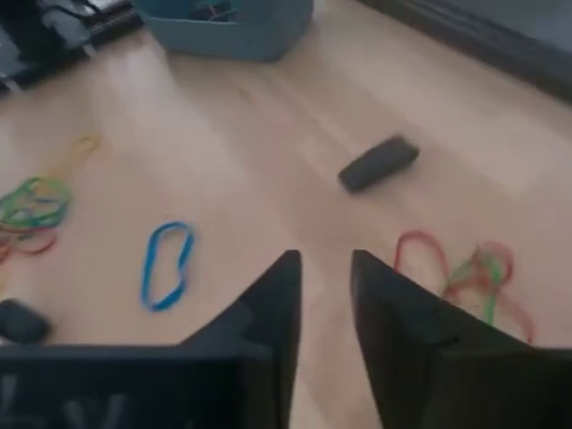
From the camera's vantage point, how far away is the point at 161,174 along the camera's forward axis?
13.81 inches

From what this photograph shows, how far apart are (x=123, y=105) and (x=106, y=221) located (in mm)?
168

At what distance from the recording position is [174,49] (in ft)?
1.53

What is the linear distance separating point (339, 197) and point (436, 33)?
0.734 feet

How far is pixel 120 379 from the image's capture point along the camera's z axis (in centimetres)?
3.5

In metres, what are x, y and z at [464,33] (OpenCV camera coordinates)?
(0.170, -0.172, 0.365)

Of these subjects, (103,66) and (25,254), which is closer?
(25,254)

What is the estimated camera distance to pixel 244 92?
0.40 m

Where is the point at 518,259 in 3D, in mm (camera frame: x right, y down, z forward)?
(145, 28, 239)

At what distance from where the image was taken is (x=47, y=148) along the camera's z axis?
16.27 inches

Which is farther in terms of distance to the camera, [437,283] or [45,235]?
[45,235]

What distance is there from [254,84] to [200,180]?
0.14 meters

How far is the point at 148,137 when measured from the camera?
38.9 centimetres

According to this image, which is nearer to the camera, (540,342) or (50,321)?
(540,342)

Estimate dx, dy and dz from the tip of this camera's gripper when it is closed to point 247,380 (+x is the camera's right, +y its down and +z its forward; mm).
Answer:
(-15, 1, -65)

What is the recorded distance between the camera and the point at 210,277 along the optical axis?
0.903ft

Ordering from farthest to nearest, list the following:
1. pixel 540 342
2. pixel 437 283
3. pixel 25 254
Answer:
pixel 25 254
pixel 437 283
pixel 540 342

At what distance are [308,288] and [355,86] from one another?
0.21 metres

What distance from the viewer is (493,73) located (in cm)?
34.4

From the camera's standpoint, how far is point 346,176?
0.958ft

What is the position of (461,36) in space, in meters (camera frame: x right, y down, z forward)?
(0.168, -0.171, 0.367)

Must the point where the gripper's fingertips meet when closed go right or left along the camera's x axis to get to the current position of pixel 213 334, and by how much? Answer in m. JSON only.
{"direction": "left", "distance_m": 0.023}

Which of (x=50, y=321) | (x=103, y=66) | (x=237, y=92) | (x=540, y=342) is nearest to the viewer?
(x=540, y=342)

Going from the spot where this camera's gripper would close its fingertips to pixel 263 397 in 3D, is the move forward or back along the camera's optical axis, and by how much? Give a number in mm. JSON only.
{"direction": "back", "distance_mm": 54}

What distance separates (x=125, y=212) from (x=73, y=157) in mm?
116

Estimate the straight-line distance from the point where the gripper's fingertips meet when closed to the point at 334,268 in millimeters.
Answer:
153

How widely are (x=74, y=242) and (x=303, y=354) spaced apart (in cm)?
21.6
